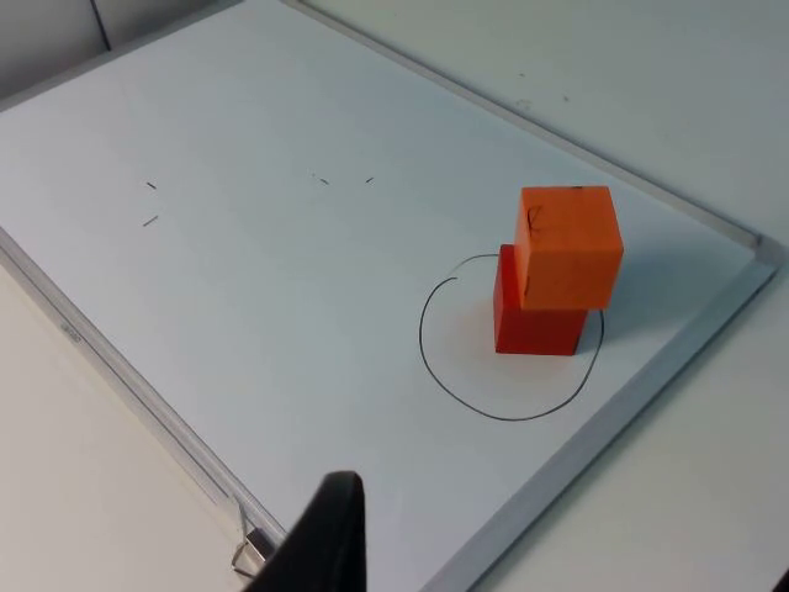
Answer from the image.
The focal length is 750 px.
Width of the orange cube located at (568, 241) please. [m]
0.061

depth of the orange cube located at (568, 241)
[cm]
40.5

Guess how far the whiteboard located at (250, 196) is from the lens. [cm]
59.1

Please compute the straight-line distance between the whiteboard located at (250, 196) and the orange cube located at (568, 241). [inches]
11.1

